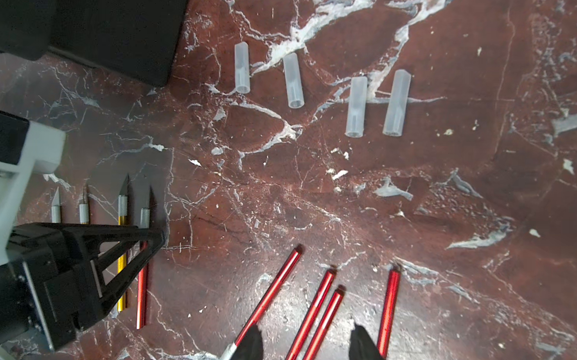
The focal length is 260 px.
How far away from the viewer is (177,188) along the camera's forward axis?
26.9cm

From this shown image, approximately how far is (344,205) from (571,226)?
0.133m

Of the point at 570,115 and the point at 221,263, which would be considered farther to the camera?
the point at 221,263

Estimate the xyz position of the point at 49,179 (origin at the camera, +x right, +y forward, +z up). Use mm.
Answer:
(-309, 362, 0)

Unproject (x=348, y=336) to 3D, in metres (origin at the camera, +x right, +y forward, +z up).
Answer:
(0.045, 0.191, -0.109)

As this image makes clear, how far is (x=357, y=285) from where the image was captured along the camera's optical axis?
0.191 m

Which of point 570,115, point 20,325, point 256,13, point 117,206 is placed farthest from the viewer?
point 117,206

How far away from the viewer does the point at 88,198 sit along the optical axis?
1.073 ft

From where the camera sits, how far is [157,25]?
0.820 feet

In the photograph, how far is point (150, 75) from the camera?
25.8 centimetres

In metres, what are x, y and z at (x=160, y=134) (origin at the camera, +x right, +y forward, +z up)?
(-0.131, 0.283, 0.043)

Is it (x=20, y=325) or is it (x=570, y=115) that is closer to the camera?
(x=570, y=115)

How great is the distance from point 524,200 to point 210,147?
243mm

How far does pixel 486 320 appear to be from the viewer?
0.156m

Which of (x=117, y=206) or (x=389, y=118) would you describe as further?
(x=117, y=206)

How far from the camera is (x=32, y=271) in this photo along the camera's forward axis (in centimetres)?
16.5

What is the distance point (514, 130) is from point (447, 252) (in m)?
0.082

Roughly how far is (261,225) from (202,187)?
2.80 inches

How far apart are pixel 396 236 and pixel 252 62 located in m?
0.182

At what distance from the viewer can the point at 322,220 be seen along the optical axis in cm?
20.5

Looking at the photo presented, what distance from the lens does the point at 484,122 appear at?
163 millimetres

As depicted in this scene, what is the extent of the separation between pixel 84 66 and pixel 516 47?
43.5cm

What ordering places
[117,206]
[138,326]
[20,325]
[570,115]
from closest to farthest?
[570,115], [20,325], [138,326], [117,206]
